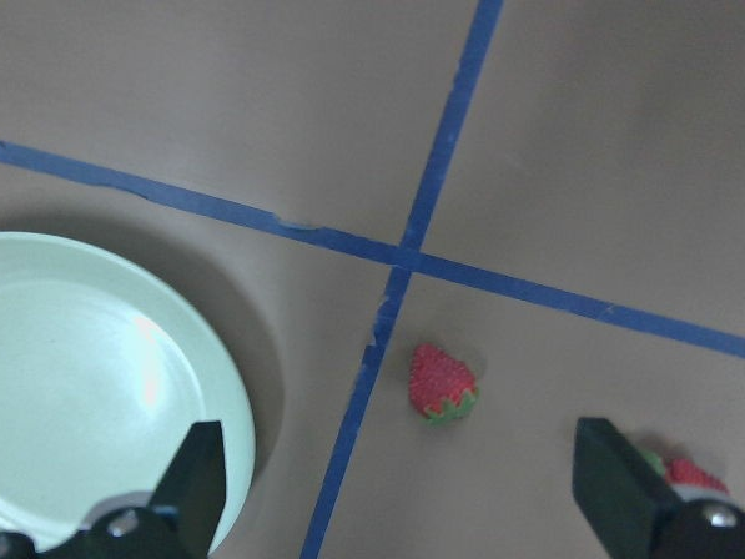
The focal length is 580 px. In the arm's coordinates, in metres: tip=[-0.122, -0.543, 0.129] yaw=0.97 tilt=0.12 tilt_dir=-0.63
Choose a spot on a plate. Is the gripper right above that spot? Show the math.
Plate: at (84, 367)
Spot straight below the gripper: (386, 299)
Offset right in the image ≈ -0.147 m
Offset up in the image ≈ -0.030 m
Image right, in the arm's axes = (cos(yaw), sin(yaw)) = (cos(0.97), sin(0.97)) = (0.565, 0.825)
Image up, in the arm's axes = (-sin(yaw), cos(yaw)) = (-0.825, 0.565)
Move = offset right · image right + offset up · image up = -0.147 · (0.565, 0.825) + (-0.030) · (-0.825, 0.565) = (-0.058, -0.138) m
New position = tip + move = (-0.122, -0.543) + (-0.058, -0.138) = (-0.180, -0.681) m
Distance to move = √((-0.058)² + (-0.138)²) = 0.150 m
Lined up (within 0.02 m)? 0.150 ≥ 0.02, so no
